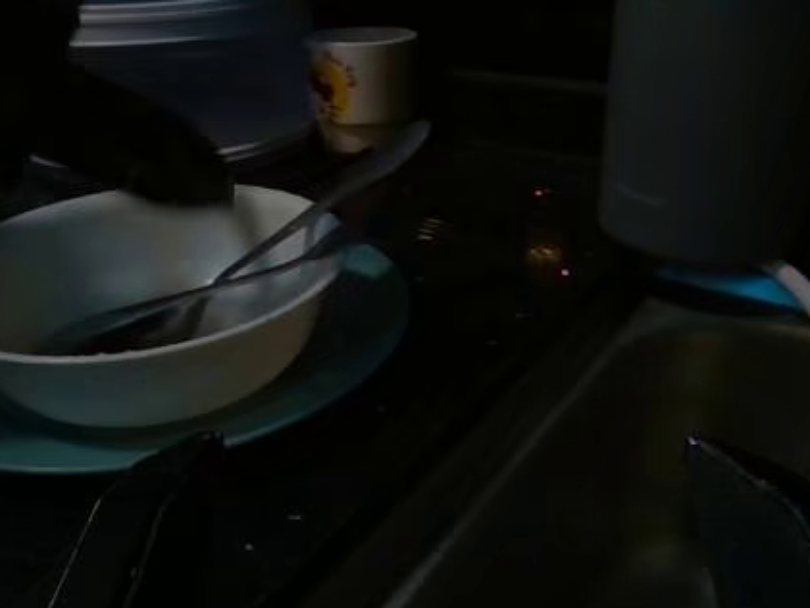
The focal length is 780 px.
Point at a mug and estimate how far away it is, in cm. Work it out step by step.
Position in the image: (358, 83)
Endpoints: (314, 93), (415, 86)
Span in the image = sqrt((415 - 314)^2 + (93 - 86)^2) = 101 px
Physical span ≈ 7.6 cm
Depth = focal length * physical span / span in the image = 780 * 7.6 / 101 = 58.7 cm
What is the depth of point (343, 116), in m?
0.576
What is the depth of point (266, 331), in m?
0.262
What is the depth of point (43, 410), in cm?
27.1
